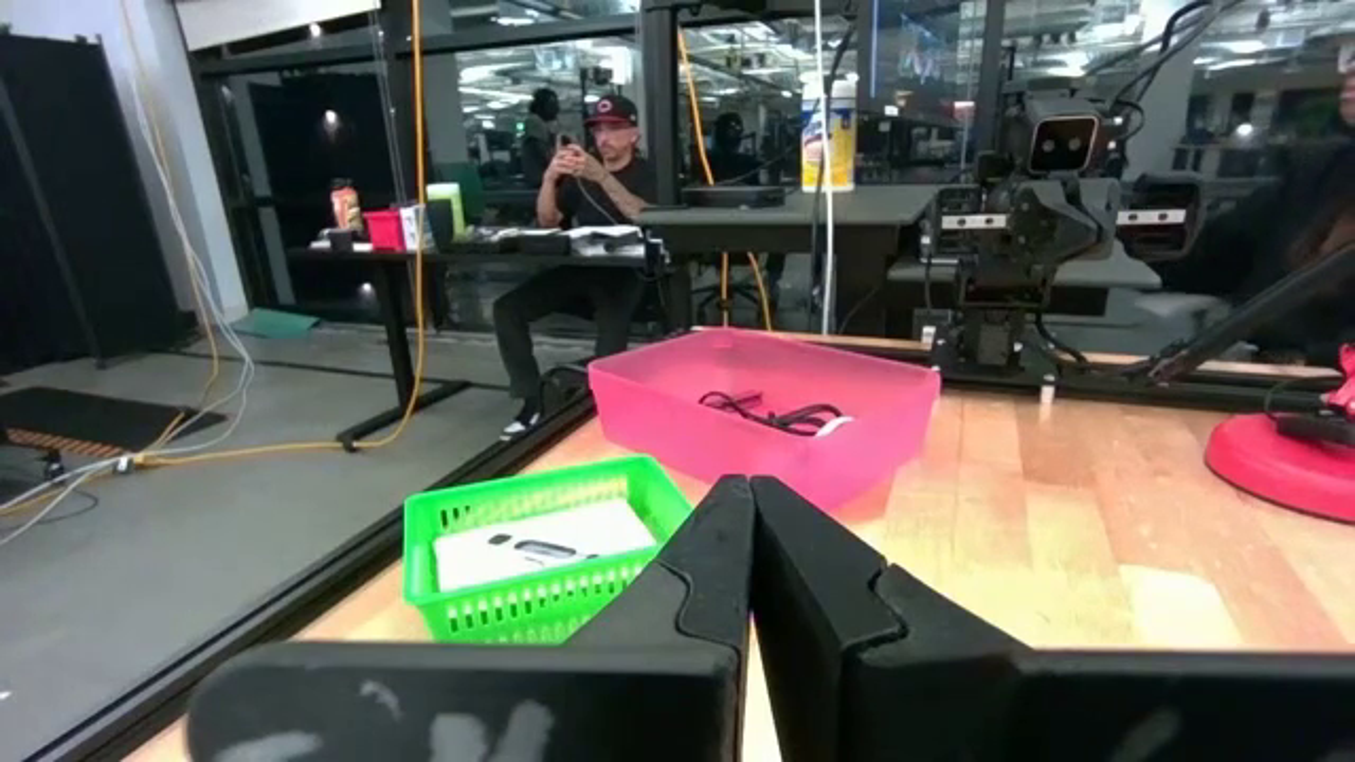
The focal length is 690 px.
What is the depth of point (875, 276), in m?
1.045
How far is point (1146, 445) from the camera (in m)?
0.573
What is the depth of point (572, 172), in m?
2.643
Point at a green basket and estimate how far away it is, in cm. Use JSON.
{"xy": [524, 610], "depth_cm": 33.6}
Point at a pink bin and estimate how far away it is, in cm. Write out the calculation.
Pixel: (839, 371)
Edge pixels: (589, 377), (920, 448)
Apparent span = √((920 - 589)² + (448 - 377)²) = 339 px
Actual span ≈ 28.3 cm
Distance from the camera = focal length · actual span / apparent span = 690 · 28.3 / 339 = 57.6 cm
